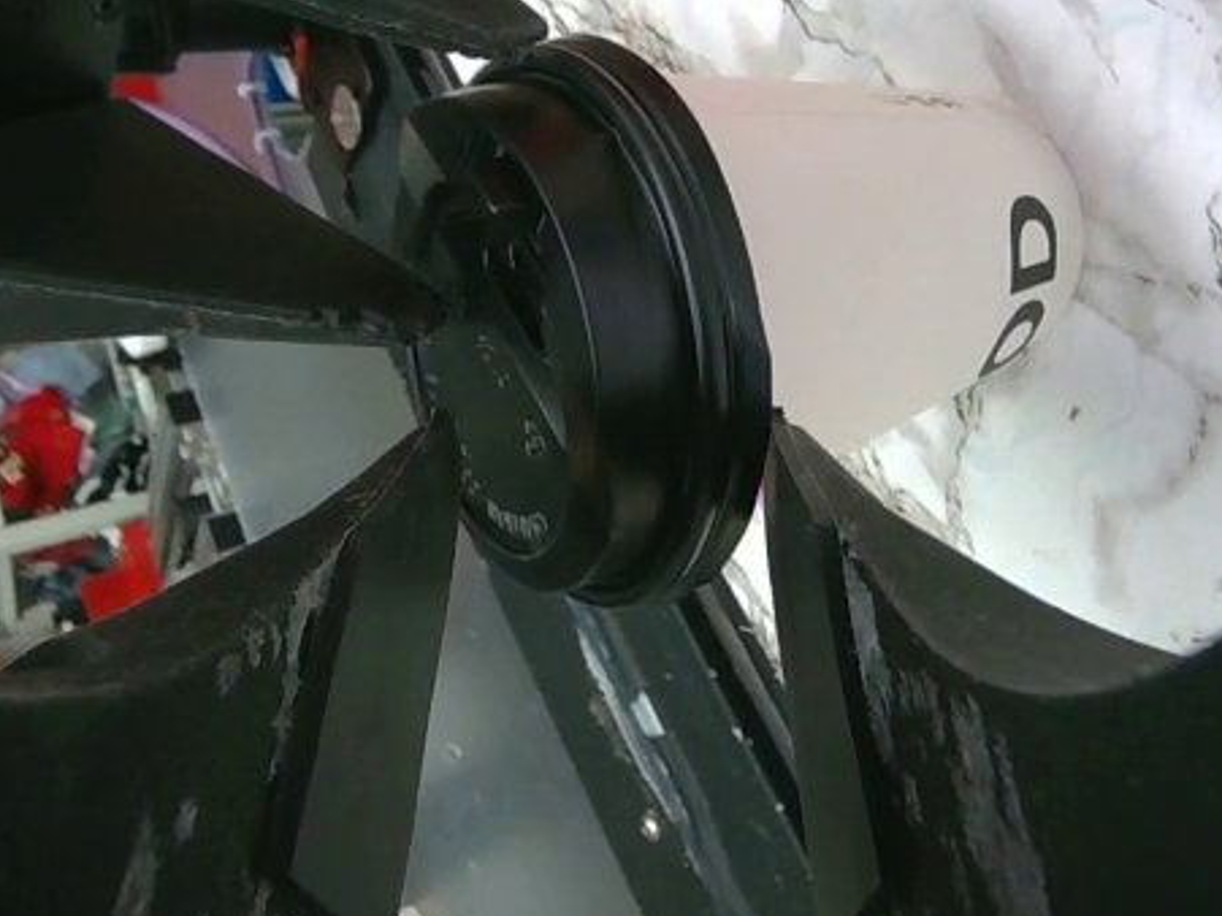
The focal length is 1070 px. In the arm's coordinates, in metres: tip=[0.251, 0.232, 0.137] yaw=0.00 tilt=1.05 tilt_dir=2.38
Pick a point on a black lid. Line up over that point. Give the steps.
Black lid: at (600, 369)
Where the gripper would land: (839, 384)
Error right in the image ≈ 0.004 m
Error up in the image ≈ 0.013 m
Image right, in the arm's axes = (cos(yaw), sin(yaw)) = (cos(0.00), sin(0.00)) = (1.000, 0.000)
Image up, in the arm's axes = (-sin(yaw), cos(yaw)) = (0.000, 1.000)
Move = error right · image right + error up · image up = 0.004 · (1.000, 0.000) + 0.013 · (0.000, 1.000) = (0.004, 0.013) m
Goal = tip + move = (0.251, 0.232) + (0.004, 0.013) = (0.255, 0.245) m
Length of the move = √(0.004² + 0.013²) = 0.014 m
Lined up already (within 0.02 m)? 0.014 < 0.02, so yes
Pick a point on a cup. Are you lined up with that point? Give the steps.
Cup: at (911, 229)
Where the gripper would land: (839, 384)
Error right in the image ≈ 0.000 m
Error up in the image ≈ 0.024 m
Image right, in the arm's axes = (cos(yaw), sin(yaw)) = (cos(0.00), sin(0.00)) = (1.000, 0.000)
Image up, in the arm's axes = (-sin(yaw), cos(yaw)) = (0.000, 1.000)
Move = error right · image right + error up · image up = 0.000 · (1.000, 0.000) + 0.024 · (0.000, 1.000) = (0.000, 0.024) m
Goal = tip + move = (0.251, 0.232) + (0.000, 0.024) = (0.251, 0.256) m
Length of the move = √(0.000² + 0.024²) = 0.024 m
Lined up (within 0.02 m)? 0.024 ≥ 0.02, so no
